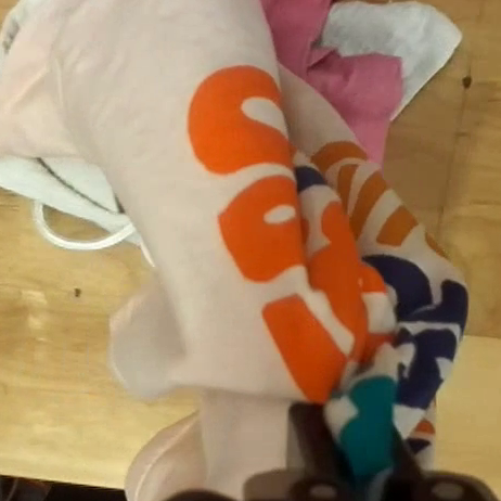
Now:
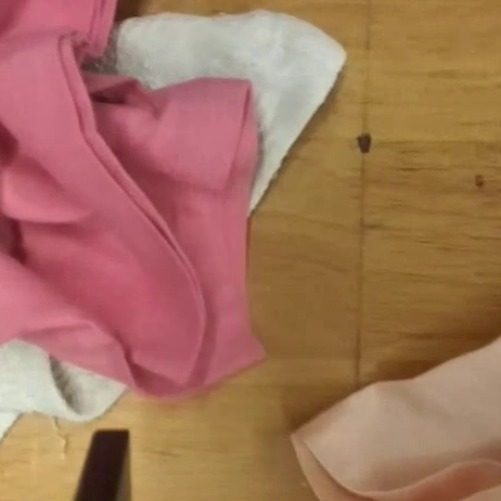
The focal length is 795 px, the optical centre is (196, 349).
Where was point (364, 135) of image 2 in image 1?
[467, 77]
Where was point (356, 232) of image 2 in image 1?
[453, 137]
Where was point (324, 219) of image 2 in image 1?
[435, 127]
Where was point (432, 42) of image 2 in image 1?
out of view
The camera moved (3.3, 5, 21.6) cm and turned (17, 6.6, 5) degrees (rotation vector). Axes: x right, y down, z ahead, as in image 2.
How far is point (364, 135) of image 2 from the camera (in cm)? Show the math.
Same point in image 1: (467, 77)
Lens distortion: small
Corrected for the turn = (467, 77) rotated by (-17, -6.6, -5) degrees = (343, 310)
Shift in y = 310 − 135 = 175 px
Pixels from centre = 310 − 349 = -39 px
Depth = (focal length × move down − pixels from centre × move ahead) ÷ shift = (795 × 5 − (-39) × 21.6) ÷ 175 = (3975 − (-842.4)) ÷ 175 = 4817.4 ÷ 175 = 27.5 cm
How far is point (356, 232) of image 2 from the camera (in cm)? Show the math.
Same point in image 1: (453, 137)
Lens distortion: small
Corrected for the turn = (453, 137) rotated by (-17, -6.6, -5) degrees = (339, 364)
Shift in y = 364 − 232 = 132 px
Pixels from centre = 364 − 349 = 15 px
Depth = (focal length × move down − pixels from centre × move ahead) ÷ shift = (795 × 5 − 15 × 21.6) ÷ 132 = (3975 − 324) ÷ 132 = 3651 ÷ 132 = 27.7 cm
